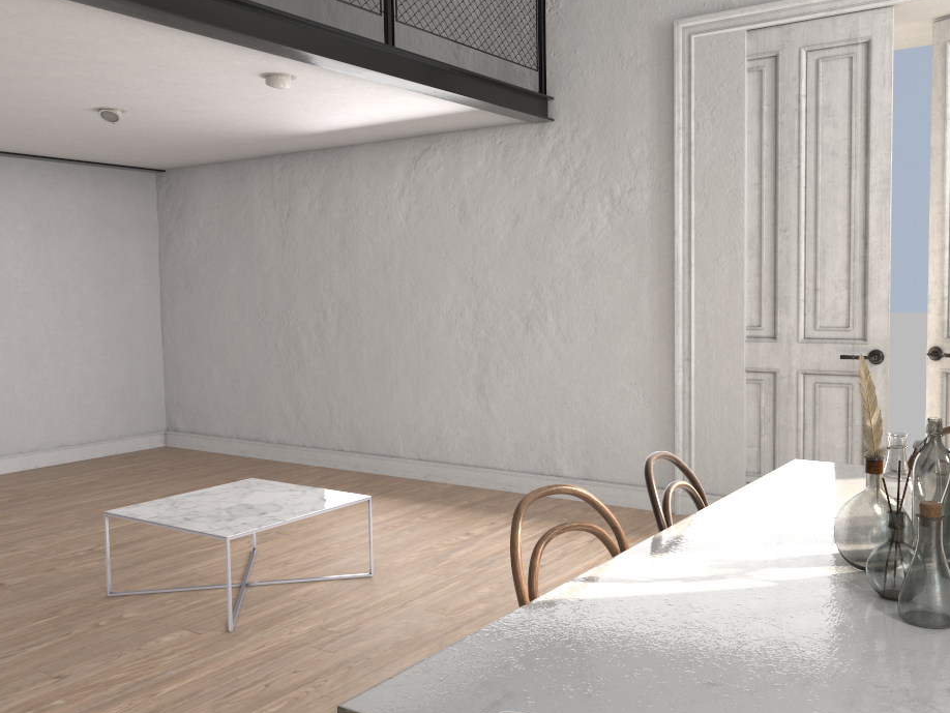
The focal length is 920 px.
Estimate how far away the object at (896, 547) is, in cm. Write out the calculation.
Edge pixels: (908, 467), (885, 598)
True size ~ 25.2 cm
Size in the image = sqrt((908 - 885)**2 + (598 - 467)**2) = 133 px
Distance from the camera = focal length * true size / size in the image = 920 * 25.2 / 133 = 174.3 cm
